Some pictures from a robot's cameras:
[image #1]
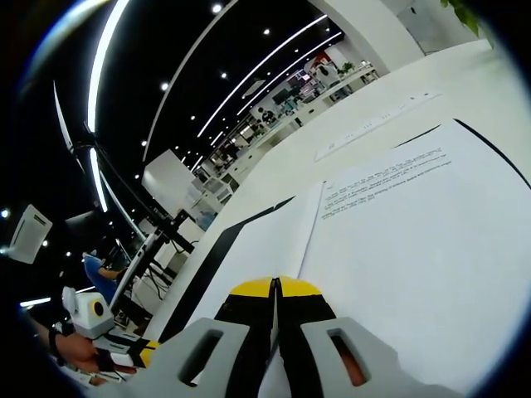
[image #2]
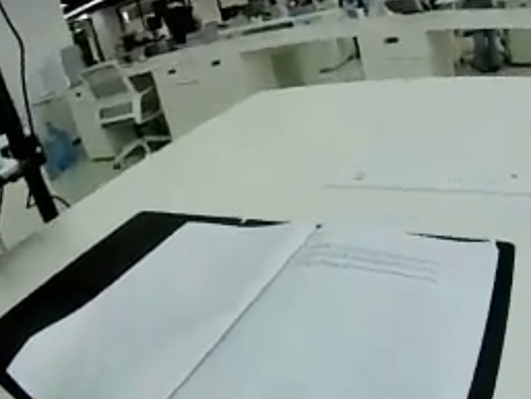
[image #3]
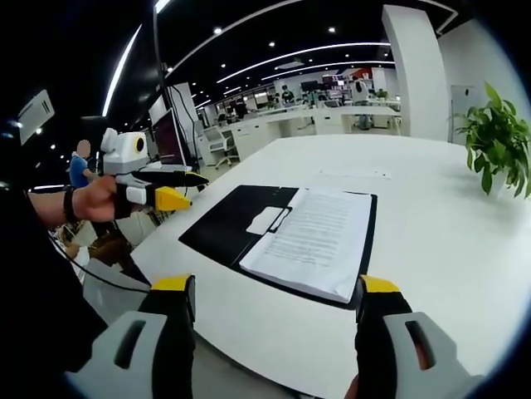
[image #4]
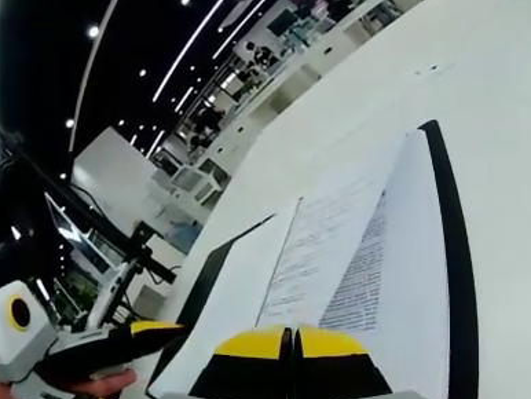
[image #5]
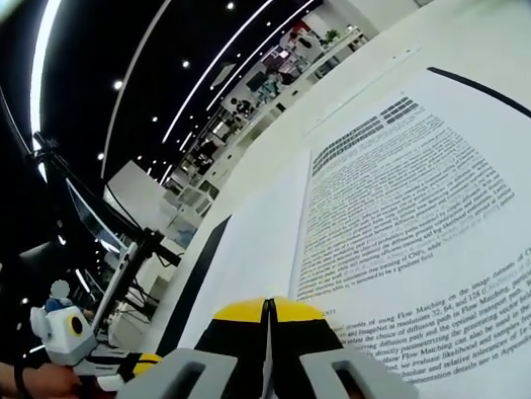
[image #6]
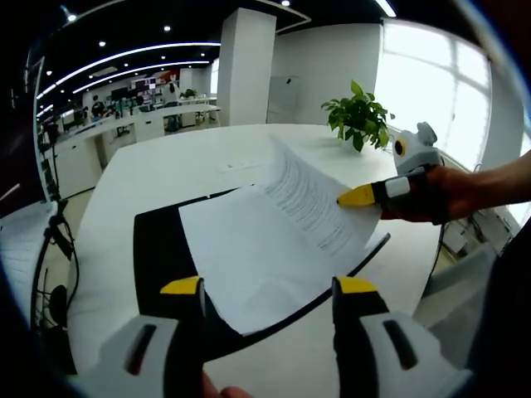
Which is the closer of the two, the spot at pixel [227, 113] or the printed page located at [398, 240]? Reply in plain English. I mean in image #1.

Of the spot at pixel [227, 113] and the printed page located at [398, 240], the camera is closer to the printed page located at [398, 240].

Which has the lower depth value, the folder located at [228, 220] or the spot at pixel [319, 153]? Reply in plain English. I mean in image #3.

Of the folder located at [228, 220] and the spot at pixel [319, 153], the lower depth value goes to the folder located at [228, 220].

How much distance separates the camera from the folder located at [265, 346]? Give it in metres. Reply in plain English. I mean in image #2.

The image puts the folder located at [265, 346] at a depth of 0.31 m.

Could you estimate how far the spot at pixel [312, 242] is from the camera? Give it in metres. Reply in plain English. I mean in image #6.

The depth at the spot at pixel [312, 242] is 0.29 m.

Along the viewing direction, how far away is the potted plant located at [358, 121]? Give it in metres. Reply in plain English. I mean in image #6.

The z-distance from the camera to the potted plant located at [358, 121] is 0.73 m.

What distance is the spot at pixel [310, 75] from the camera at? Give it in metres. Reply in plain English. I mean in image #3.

From where the picture was taken, the spot at pixel [310, 75] is about 4.94 m away.

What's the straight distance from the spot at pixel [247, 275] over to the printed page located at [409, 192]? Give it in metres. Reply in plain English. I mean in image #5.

The direct distance between the spot at pixel [247, 275] and the printed page located at [409, 192] works out to 0.15 m.

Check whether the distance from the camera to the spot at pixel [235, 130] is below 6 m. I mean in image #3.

yes

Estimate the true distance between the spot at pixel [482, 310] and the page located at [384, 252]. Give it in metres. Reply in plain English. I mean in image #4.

Between the spot at pixel [482, 310] and the page located at [384, 252], the distance is 0.09 m.

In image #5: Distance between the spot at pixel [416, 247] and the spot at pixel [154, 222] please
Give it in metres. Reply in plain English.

The direct distance between the spot at pixel [416, 247] and the spot at pixel [154, 222] works out to 4.51 m.

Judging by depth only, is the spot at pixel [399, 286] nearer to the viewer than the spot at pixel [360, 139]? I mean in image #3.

yes

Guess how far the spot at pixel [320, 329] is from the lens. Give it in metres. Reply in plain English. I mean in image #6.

The distance from the camera to the spot at pixel [320, 329] is 0.18 m.

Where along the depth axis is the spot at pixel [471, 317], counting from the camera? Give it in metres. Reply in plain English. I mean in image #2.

The image puts the spot at pixel [471, 317] at a depth of 0.29 m.

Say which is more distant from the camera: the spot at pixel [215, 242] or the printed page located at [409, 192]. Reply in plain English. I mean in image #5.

Comparing the printed page located at [409, 192] and the spot at pixel [215, 242], the more distant object is the spot at pixel [215, 242].

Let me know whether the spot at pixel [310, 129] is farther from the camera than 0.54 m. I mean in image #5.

no

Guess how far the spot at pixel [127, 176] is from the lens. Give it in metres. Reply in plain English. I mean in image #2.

The camera is separated from the spot at pixel [127, 176] by 0.81 m.

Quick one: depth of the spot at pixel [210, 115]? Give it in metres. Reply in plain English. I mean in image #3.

The spot at pixel [210, 115] has a depth from the camera of 4.98 m.

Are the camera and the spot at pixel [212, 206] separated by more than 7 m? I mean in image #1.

no

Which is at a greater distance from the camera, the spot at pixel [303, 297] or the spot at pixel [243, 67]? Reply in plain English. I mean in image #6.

Measured from the camera, the farther of the spot at pixel [303, 297] and the spot at pixel [243, 67] is the spot at pixel [243, 67].

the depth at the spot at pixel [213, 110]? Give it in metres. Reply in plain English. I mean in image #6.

The range from the camera to the spot at pixel [213, 110] is 2.12 m.

